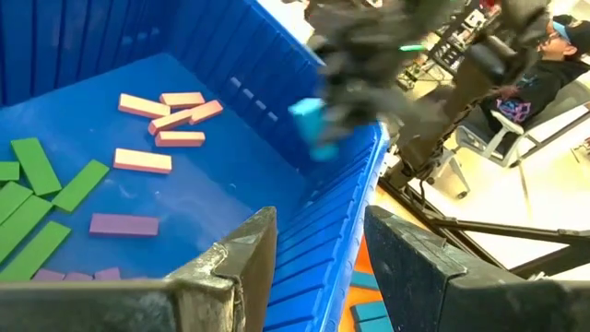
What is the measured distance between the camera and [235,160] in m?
0.421

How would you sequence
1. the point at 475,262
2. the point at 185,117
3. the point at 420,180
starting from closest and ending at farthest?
the point at 475,262, the point at 185,117, the point at 420,180

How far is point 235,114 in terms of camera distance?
0.477m

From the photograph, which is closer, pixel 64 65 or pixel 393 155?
pixel 64 65

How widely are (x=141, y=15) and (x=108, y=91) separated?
0.354ft

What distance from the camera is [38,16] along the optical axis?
0.896 feet

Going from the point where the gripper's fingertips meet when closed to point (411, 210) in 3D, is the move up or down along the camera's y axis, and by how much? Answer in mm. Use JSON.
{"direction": "down", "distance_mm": 81}

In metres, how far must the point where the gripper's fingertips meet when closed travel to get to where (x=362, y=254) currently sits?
0.496

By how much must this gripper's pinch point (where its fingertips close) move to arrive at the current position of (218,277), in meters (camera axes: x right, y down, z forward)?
(-0.026, 0.002, -0.051)

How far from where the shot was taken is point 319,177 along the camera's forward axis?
1.536 feet

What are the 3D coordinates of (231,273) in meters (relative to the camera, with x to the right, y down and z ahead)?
(-0.013, 0.021, 0.060)

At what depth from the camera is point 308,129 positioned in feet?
1.060

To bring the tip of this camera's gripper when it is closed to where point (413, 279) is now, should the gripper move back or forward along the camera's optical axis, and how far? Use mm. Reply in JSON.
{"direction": "back", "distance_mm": 38}

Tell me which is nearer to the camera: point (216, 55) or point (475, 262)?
point (475, 262)

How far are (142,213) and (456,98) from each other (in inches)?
20.02

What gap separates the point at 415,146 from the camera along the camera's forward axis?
2.126 ft

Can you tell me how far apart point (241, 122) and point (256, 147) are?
0.050 m

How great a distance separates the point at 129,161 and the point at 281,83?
0.733ft

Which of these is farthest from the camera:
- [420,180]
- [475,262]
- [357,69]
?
[420,180]

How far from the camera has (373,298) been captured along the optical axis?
52.3 centimetres

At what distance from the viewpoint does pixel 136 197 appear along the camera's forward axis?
318 mm

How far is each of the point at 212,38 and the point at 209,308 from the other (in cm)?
45.9

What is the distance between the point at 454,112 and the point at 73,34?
1.831 ft

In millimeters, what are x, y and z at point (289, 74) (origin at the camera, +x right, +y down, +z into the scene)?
(-11, -132, 419)

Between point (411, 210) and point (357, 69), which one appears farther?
point (411, 210)

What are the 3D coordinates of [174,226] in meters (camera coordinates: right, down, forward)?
(-0.133, 0.063, 0.322)

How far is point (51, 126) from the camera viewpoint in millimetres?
311
